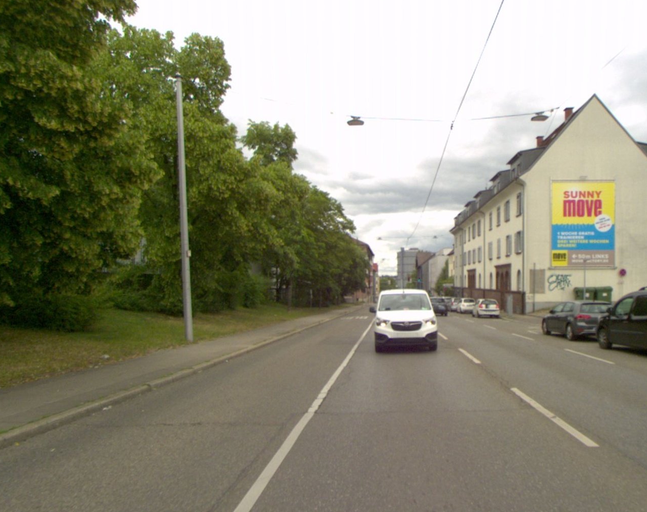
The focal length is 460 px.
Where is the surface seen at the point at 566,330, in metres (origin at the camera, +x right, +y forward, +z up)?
(8.85, 15.42, -2.67)

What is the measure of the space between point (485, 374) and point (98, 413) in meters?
6.44

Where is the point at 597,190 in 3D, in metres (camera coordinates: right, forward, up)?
(21.11, 33.16, 5.01)

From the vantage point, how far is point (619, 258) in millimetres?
32805

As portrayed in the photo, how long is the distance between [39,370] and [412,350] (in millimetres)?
8377

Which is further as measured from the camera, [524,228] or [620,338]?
[524,228]

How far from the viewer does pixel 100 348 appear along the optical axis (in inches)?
504

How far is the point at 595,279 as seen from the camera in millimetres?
32918

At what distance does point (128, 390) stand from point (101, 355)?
374cm

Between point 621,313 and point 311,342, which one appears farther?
point 311,342

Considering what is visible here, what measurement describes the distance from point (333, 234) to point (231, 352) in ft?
93.9

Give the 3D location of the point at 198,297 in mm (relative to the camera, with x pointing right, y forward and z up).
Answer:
(-6306, 25634, -2317)

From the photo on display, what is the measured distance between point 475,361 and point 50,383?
8.50 metres

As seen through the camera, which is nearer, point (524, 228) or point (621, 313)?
point (621, 313)

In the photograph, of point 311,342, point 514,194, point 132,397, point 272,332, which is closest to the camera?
point 132,397

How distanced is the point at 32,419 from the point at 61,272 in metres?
4.79

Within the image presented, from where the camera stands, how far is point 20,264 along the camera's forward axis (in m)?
9.49

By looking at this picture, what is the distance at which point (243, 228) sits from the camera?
61.9 feet

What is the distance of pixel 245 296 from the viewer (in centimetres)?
3177

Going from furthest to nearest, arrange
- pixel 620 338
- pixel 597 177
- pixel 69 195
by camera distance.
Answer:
pixel 597 177, pixel 620 338, pixel 69 195

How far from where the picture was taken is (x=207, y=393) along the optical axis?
28.6ft

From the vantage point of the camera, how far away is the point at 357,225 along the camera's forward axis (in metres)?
42.0

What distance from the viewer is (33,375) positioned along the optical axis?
9.39 m
